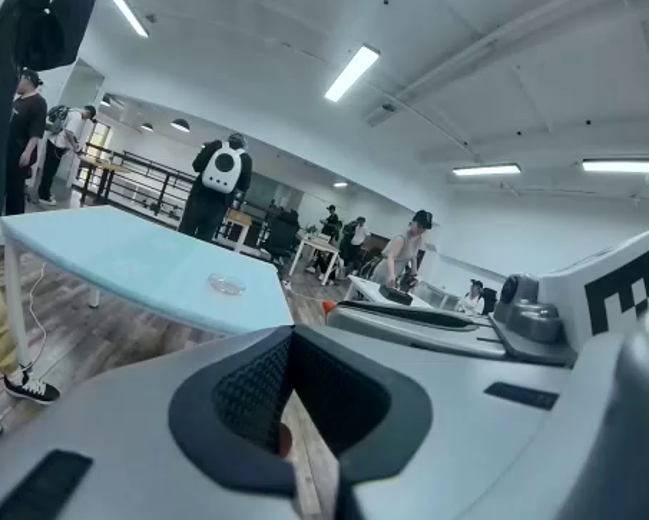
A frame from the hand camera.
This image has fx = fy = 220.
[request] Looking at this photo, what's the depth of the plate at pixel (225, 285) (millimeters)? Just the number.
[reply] 788
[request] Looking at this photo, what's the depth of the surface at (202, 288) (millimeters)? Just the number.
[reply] 713
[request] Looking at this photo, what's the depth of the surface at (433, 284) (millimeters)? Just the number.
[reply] 4894
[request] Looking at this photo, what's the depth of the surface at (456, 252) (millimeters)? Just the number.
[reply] 4505
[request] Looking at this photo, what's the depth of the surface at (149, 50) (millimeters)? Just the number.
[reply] 1919
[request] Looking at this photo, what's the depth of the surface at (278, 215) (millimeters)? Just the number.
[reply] 3459
